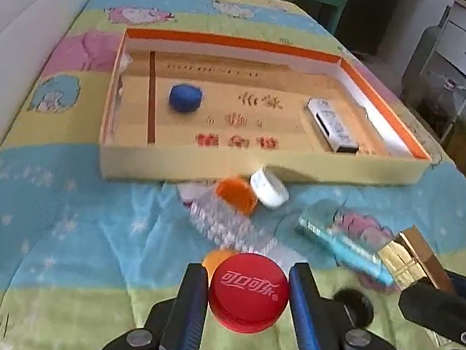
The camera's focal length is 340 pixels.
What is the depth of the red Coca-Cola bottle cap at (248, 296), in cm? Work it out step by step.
Real size ≈ 3.0 cm
Endpoints: (248, 253), (248, 333)
Size in pixels = 333 - 253 = 80 px
Distance = focal length · real size / size in pixels = 340 · 3.0 / 80 = 12.8 cm
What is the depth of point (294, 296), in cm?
10.7
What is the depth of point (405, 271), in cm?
14.4
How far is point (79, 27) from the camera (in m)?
0.426
